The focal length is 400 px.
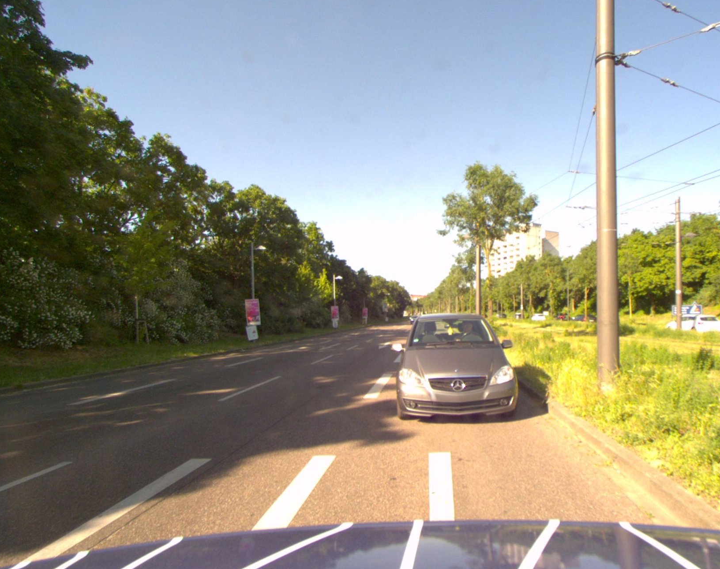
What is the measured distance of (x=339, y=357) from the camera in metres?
17.1

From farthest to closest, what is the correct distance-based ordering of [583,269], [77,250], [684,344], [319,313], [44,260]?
[319,313] → [583,269] → [44,260] → [77,250] → [684,344]

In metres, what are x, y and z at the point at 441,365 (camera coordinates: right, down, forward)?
(1.24, 1.20, 5.75)

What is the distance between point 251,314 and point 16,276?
35.0 feet

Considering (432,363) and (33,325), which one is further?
(33,325)

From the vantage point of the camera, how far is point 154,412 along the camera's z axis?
26.7 ft

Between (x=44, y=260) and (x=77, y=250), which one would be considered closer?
(x=77, y=250)

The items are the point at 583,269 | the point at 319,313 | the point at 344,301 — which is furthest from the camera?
the point at 344,301

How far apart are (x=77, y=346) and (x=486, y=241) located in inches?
708

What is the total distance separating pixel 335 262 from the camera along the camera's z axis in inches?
2342

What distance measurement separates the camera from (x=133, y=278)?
2018cm

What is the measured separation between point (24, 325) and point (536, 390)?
58.1 ft

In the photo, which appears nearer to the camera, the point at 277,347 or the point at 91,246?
the point at 91,246

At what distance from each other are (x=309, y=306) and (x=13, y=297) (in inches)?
1309

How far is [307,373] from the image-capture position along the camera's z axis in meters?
12.5

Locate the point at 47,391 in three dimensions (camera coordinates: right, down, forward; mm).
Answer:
(-8106, 2917, 11815)

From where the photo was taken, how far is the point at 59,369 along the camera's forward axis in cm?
1475

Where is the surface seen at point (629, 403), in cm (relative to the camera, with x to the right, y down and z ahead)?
(378, 165, 498)

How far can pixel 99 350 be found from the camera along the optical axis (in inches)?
718

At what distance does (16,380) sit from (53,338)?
412 cm

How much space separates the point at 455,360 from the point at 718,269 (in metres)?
50.4

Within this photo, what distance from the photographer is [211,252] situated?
31.7 meters

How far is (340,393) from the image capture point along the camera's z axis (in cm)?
890
